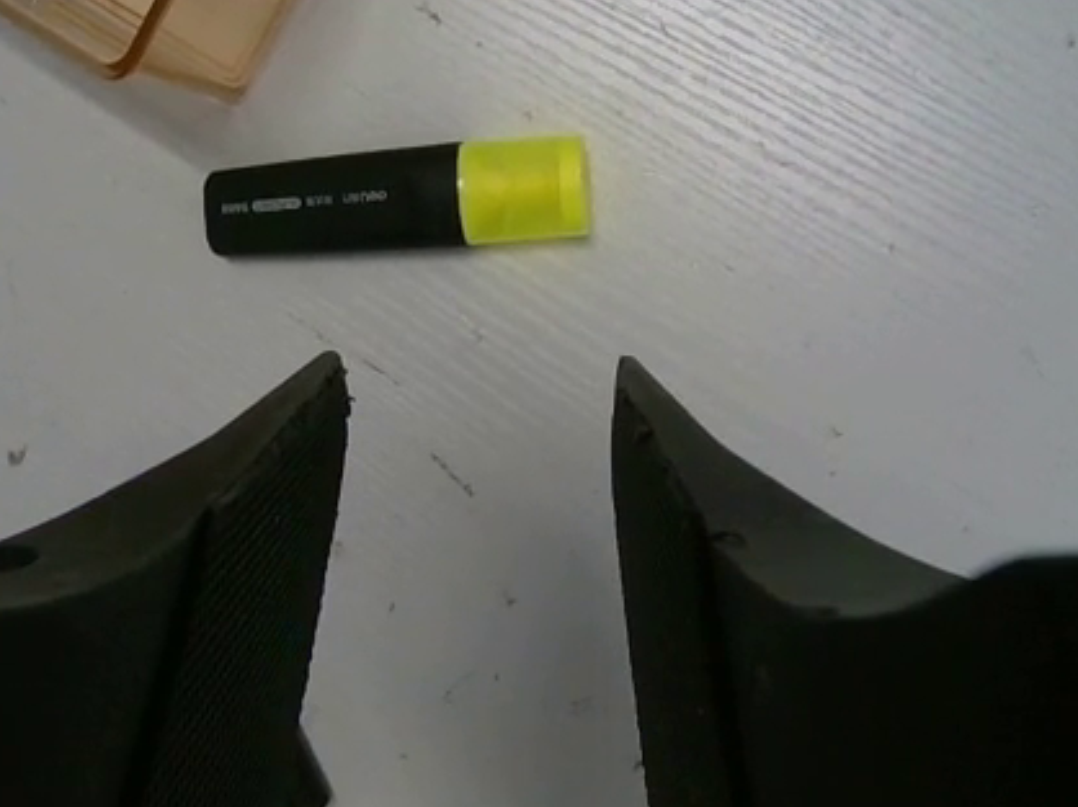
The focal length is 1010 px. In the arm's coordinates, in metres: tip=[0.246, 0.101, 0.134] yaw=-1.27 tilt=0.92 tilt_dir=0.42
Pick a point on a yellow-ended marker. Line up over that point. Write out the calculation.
Yellow-ended marker: pixel (522, 186)
Where the gripper would land: (569, 338)
Error right in the image ≈ -0.010 m
Error up in the image ≈ 0.039 m
Image right, in the arm's axes = (cos(yaw), sin(yaw)) = (cos(-1.27), sin(-1.27)) = (0.296, -0.955)
Image up, in the arm's axes = (-sin(yaw), cos(yaw)) = (0.955, 0.296)
Move = error right · image right + error up · image up = -0.010 · (0.296, -0.955) + 0.039 · (0.955, 0.296) = (0.034, 0.021) m
New position = tip + move = (0.246, 0.101) + (0.034, 0.021) = (0.280, 0.122) m
Distance to move = √(0.034² + 0.021²) = 0.040 m
Lined up before moving (within 0.02 m)? 0.040 ≥ 0.02, so no
